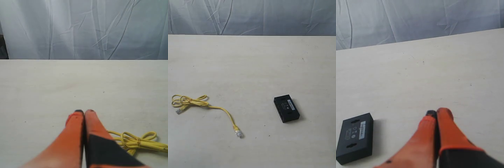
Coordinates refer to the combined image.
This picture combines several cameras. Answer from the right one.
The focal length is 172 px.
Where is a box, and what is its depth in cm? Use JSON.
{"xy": [354, 138], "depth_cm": 30.0}
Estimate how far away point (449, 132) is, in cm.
8.6
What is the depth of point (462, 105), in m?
0.360
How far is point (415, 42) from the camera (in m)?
0.654
